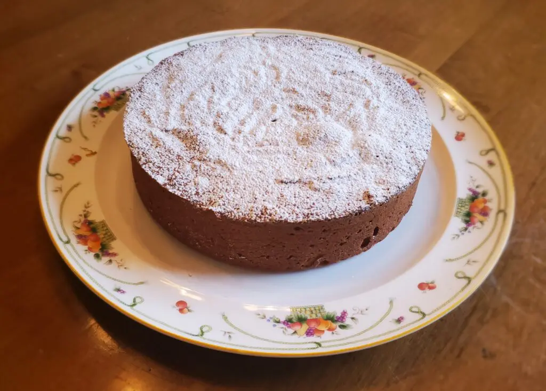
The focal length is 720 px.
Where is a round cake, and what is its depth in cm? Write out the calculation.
Pixel: (276, 149)
Edge pixels: (126, 138), (425, 160)
Span in pixels = √((425 − 126)² + (160 − 138)²) = 300 px
Physical span ≈ 19.2 cm
Distance from the camera = focal length × physical span / span in pixels = 720 × 19.2 / 300 = 46.1 cm
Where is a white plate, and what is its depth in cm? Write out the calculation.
Pixel: (268, 298)
Edge pixels: (45, 219), (504, 242)
Span in pixels = √((504 − 45)² + (242 − 219)²) = 460 px
Physical span ≈ 29.2 cm
Distance from the camera = focal length × physical span / span in pixels = 720 × 29.2 / 460 = 45.7 cm
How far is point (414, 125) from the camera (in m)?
0.479
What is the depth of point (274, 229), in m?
0.429
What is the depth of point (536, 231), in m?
0.495
